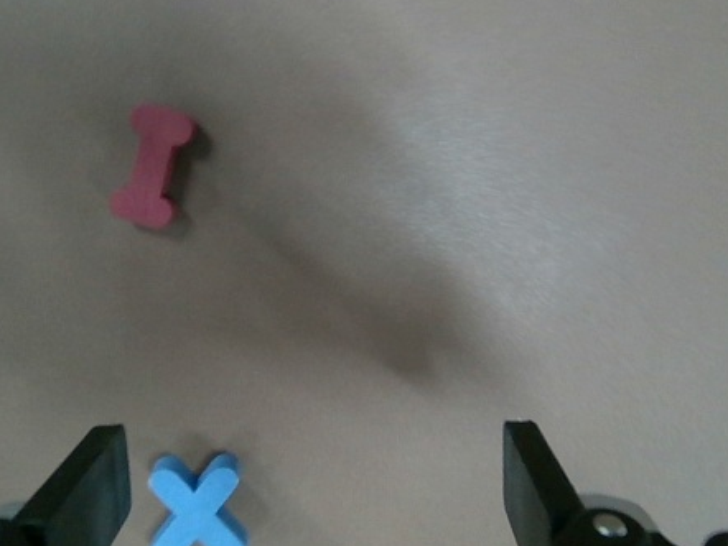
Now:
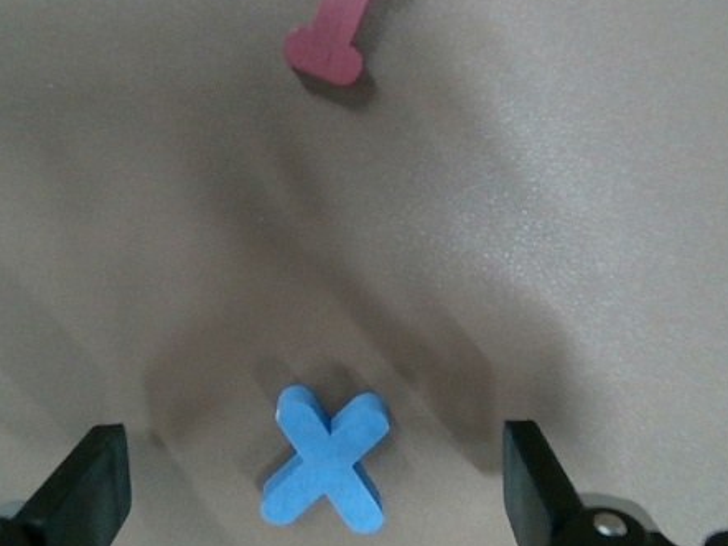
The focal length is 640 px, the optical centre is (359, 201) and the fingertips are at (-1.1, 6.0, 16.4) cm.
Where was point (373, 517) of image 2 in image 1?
out of view
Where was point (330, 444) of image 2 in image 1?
[194, 500]
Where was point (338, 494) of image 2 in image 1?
[207, 538]
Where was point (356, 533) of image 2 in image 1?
out of view
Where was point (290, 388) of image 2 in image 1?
[161, 459]
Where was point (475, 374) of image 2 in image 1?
[315, 426]
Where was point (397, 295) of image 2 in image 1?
[235, 372]
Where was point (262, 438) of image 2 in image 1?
[146, 501]
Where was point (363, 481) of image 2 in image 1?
[227, 524]
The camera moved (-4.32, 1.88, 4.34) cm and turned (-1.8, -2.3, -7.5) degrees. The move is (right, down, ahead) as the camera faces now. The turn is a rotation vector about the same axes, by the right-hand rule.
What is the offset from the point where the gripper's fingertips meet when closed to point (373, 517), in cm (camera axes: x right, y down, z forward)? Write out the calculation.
Same point in image 1: out of view, so can't triangulate
Depth by eye ≈ 14.5 cm
Right of the camera = (x − centre x) × depth / focal length = (373 − 359) × 14.5 / 640 = 0.3 cm
Down from the camera = (y − centre y) × depth / focal length = (517 − 201) × 14.5 / 640 = 7.2 cm
From the fingertips = (right, down, depth) − fingertips = (0.3, 7.2, 14.5) − (-1.1, 6.0, 16.4) = (1.4, 1.2, -1.9) cm
Between the fingers? maybe
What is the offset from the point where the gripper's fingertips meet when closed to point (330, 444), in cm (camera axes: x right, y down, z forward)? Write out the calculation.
Same point in image 1: (194, 500)
Lens distortion: small
With the camera's turn undone = (194, 500) rotated by (1.8, 2.3, 7.5) degrees = (188, 451)
Parallax in x = 188 − 330 = -142 px
Pixels from centre = 188 − 359 = -171 px
Depth = (focal length × move right − pixels from centre × move ahead) / parallax = (640 × (-4.32) − (-171) × 4.34) / (-142) = (-2764.8 − (-742.14)) / (-142) = -2022.66 / (-142) = 14.2 cm
Right of the camera = (x − centre x) × depth / focal length = (330 − 359) × 14.2 / 640 = -0.6 cm
Down from the camera = (y − centre y) × depth / focal length = (444 − 201) × 14.2 / 640 = 5.4 cm
From the fingertips = (right, down, depth) − fingertips = (-0.6, 5.4, 14.2) − (-1.1, 6.0, 16.4) = (0.5, -0.6, -2.2) cm
Between the fingers? yes
